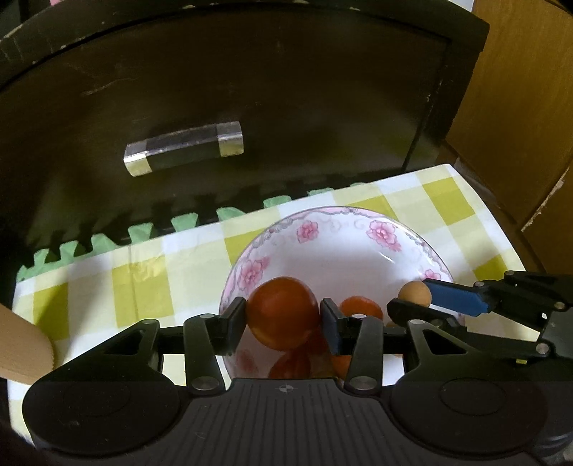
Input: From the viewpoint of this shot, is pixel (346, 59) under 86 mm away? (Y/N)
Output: N
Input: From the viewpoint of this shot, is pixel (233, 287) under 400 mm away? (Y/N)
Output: Y
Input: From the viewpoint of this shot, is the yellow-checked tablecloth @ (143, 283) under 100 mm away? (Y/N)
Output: N
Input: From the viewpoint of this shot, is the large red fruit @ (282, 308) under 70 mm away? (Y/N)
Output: N
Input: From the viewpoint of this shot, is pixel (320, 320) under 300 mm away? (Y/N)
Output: Y
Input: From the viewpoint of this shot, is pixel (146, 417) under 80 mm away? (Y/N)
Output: Y
